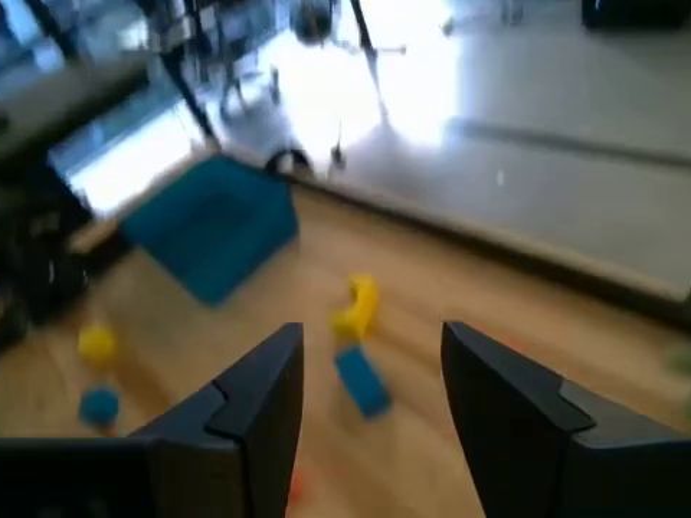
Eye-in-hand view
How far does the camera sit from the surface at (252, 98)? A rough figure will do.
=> It's roughly 331 cm from the lens.
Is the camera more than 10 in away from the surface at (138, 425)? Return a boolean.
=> True
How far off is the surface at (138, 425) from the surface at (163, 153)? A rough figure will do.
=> It comes to 293 cm.
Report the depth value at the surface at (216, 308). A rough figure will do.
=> About 58 cm from the camera.
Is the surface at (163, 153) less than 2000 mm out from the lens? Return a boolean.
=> False
